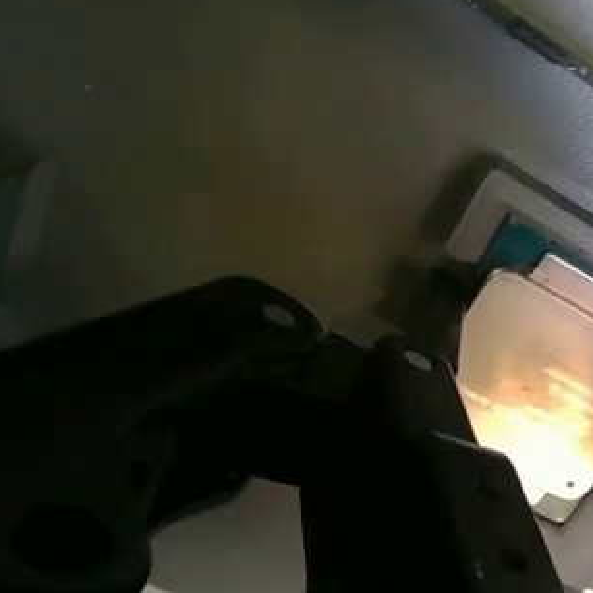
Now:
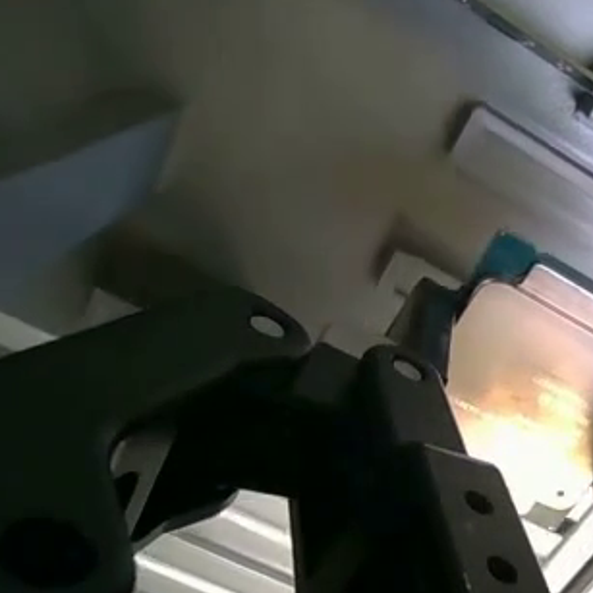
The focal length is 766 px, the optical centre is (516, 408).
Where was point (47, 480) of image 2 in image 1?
on the gripper
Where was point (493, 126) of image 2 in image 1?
[513, 198]
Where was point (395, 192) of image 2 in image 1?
[367, 289]
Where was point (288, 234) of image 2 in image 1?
hidden
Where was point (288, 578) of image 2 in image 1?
out of view
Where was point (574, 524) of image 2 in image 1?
out of view
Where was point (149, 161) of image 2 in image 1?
out of view
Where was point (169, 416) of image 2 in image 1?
on the gripper
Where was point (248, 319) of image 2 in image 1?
on the gripper
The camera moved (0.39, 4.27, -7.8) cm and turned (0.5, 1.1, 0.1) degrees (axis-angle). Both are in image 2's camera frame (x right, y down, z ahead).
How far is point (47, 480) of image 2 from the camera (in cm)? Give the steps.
Same point in image 1: it moves with the camera, so can't triangulate
Depth by eye ≈ 6.7 cm
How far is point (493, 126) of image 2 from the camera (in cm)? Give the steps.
Same point in image 1: (513, 198)
Lens distortion: small
Corrected for the turn = (513, 198) rotated by (-0.5, -1.1, -0.1) degrees = (498, 205)
Disparity in y = 205 - 126 = 79 px
Pixels from centre = 205 - 408 = -203 px
Depth = (focal length × move down - pixels from centre × move ahead) / disparity = (766 × 4.27 - (-203) × (-7.8)) / 79 = (3270.82 - 1583.4) / 79 = 1687.42 / 79 = 21.4 cm
